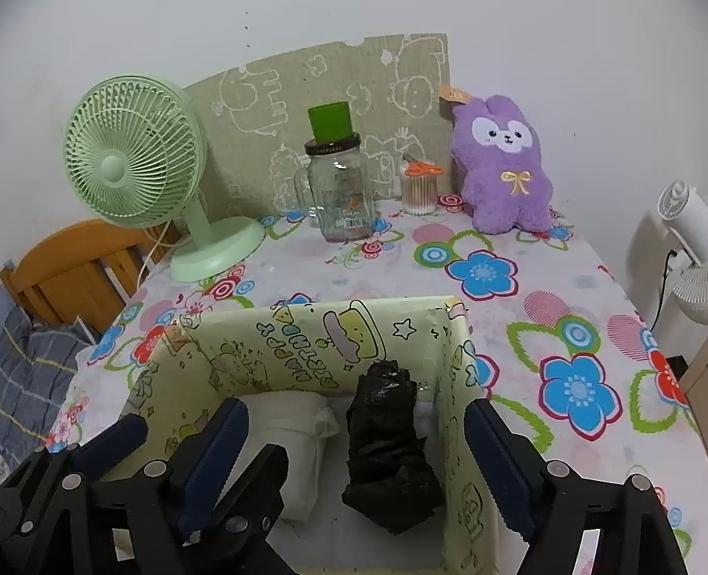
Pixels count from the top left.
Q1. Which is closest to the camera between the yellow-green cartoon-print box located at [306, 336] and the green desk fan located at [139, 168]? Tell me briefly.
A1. The yellow-green cartoon-print box is closer to the camera.

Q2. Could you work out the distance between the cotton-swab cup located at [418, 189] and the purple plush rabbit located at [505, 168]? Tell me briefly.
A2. Somewhere around 13 cm.

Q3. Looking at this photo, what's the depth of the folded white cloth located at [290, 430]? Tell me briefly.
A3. The folded white cloth located at [290, 430] sits about 19 cm away.

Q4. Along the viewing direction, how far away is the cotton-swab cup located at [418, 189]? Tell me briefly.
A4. Approximately 45 cm.

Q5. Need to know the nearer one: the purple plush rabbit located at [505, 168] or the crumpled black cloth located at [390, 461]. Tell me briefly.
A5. That would be the crumpled black cloth.

